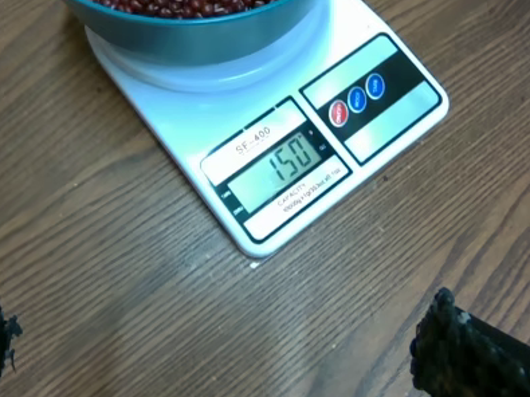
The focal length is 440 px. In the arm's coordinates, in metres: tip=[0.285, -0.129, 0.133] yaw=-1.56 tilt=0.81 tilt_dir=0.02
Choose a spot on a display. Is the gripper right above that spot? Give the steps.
Display: at (290, 161)
Where the gripper would land: (222, 327)
Gap right in the picture ≈ 0.037 m
Gap up in the picture ≈ 0.086 m
Picture right, in the arm's axes = (cos(yaw), sin(yaw)) = (cos(-1.56), sin(-1.56)) = (0.011, -1.000)
Picture up, in the arm's axes = (-sin(yaw), cos(yaw)) = (1.000, 0.011)
Move = gap right × picture right + gap up × picture up = 0.037 × (0.011, -1.000) + 0.086 × (1.000, 0.011) = (0.086, -0.036) m
Goal = tip + move = (0.285, -0.129) + (0.086, -0.036) = (0.371, -0.165) m
Length of the move = √(0.086² + (-0.036)²) = 0.093 m
Lined up (within 0.02 m)? 0.093 ≥ 0.02, so no
